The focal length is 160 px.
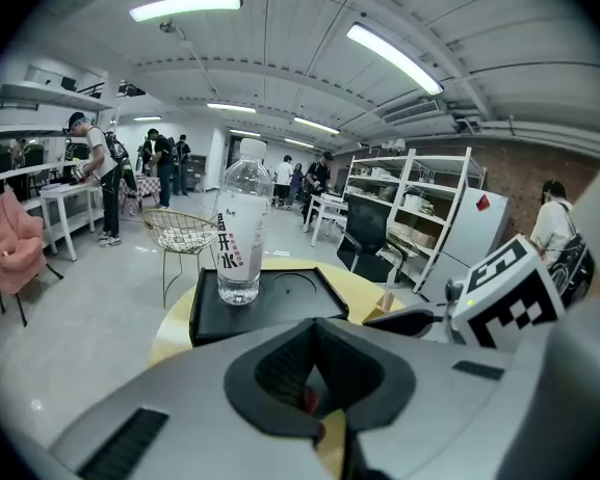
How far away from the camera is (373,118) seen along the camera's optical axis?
107.56 inches

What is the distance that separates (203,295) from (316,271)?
8.87 inches

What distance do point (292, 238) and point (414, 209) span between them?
198.0 cm

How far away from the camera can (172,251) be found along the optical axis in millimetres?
849

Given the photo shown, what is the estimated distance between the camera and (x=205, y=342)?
0.15m

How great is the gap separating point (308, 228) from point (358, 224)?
2.04 metres

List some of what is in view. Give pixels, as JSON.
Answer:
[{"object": "brick wall", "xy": [524, 167]}]

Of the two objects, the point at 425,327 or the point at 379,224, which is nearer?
the point at 425,327

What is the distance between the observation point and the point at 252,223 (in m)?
0.17

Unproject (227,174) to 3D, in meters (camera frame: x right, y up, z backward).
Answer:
(-0.084, 0.076, -0.166)

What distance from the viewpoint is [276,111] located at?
3.63m

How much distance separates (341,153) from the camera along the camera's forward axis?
16.298 ft

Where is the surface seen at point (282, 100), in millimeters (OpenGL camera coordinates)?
(-462, 3364, -3044)

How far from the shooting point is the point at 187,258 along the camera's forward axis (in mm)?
1517

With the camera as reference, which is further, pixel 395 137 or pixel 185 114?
pixel 185 114

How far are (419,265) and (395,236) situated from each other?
0.65 meters

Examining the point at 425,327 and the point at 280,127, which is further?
the point at 280,127

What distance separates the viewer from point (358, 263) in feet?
4.09
